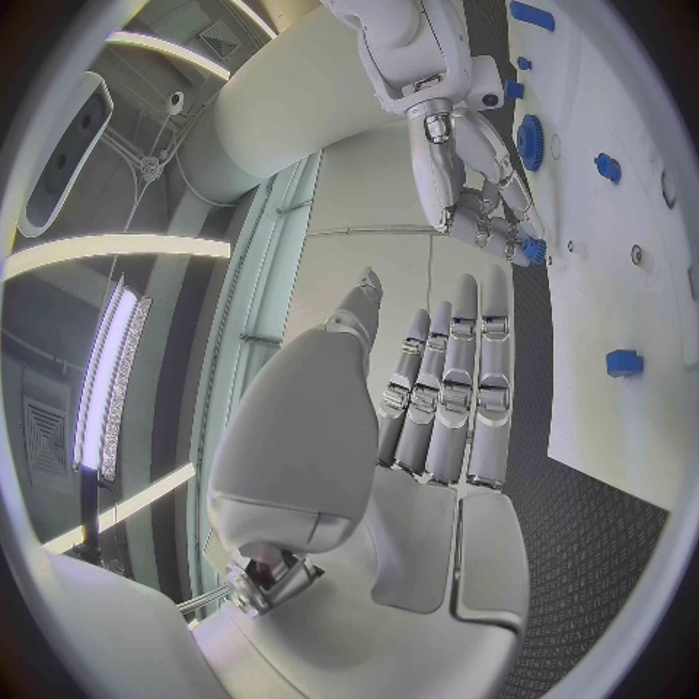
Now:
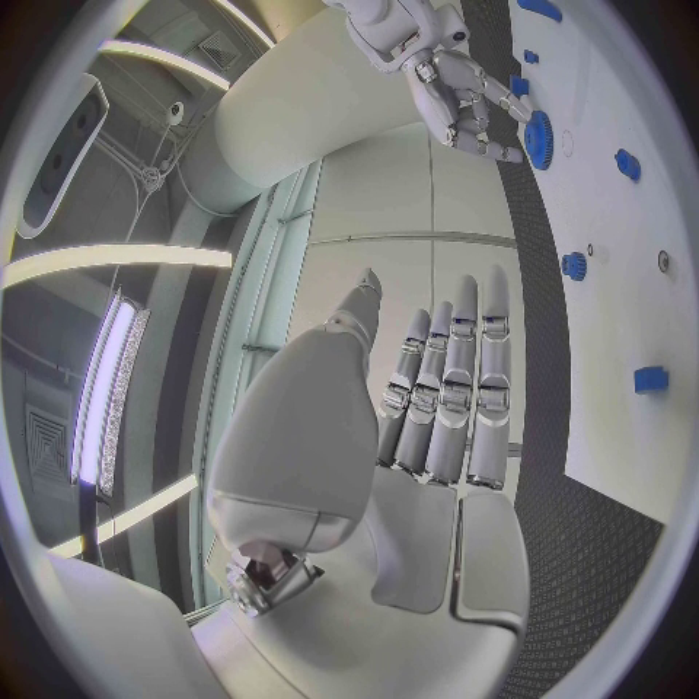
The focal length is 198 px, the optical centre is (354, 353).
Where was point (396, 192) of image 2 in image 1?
[395, 186]
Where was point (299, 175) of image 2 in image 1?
[298, 166]
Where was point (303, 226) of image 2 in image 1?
[302, 217]
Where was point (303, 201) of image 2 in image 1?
[302, 192]
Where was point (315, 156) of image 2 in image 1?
[315, 148]
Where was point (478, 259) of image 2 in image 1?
[475, 255]
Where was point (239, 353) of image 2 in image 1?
[236, 344]
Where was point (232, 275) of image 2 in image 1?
[230, 265]
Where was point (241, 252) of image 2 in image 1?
[239, 242]
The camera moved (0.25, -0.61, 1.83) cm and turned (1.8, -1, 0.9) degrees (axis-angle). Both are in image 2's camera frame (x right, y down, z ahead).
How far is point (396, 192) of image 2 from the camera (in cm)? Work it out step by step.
Match in image 1: (395, 186)
Lens distortion: too large to triangulate
Depth by eye ≈ 114.3 cm
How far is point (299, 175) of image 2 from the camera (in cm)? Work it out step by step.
Match in image 1: (298, 166)
Lens distortion: too large to triangulate
Depth by eye ≈ 204.2 cm
